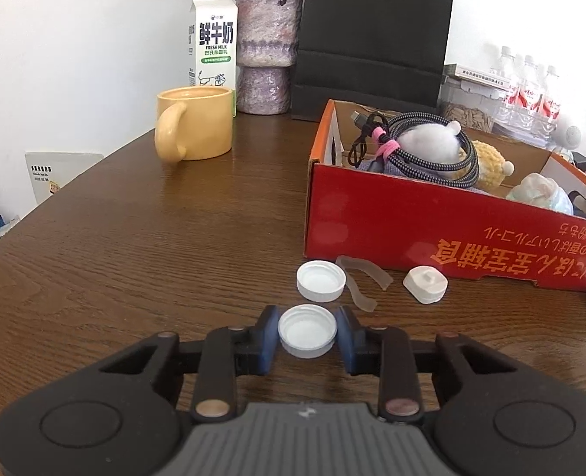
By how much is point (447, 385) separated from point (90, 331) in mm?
180

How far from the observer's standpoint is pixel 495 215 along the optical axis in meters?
0.18

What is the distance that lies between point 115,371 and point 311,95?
54.5 centimetres

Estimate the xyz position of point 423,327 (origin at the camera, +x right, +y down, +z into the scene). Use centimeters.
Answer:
(7.7, 5.4, 17.7)

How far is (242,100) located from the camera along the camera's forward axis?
567 mm

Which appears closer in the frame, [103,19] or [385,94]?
[385,94]

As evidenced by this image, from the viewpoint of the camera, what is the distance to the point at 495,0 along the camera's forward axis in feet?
1.43

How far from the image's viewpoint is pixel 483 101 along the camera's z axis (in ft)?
1.53

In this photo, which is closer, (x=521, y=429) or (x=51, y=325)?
(x=521, y=429)

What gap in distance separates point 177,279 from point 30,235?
0.17 m

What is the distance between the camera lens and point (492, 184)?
0.918 feet

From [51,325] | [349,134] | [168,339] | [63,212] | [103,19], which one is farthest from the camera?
[103,19]

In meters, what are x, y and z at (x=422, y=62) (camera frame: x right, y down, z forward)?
(0.217, -0.299, 0.461)

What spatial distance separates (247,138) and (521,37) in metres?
0.62

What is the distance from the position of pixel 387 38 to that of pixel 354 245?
1.430 feet

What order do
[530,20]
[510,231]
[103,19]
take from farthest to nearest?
[103,19] > [530,20] > [510,231]

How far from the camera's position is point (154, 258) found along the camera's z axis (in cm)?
21.6

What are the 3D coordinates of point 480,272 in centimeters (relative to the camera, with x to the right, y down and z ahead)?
(13.5, 2.5, 20.6)

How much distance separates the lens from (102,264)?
20.5 cm

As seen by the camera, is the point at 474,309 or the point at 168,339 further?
the point at 474,309

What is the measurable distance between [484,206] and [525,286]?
9.5 cm

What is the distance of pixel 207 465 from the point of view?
4.3 cm

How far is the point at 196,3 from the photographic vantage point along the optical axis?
16.26 inches
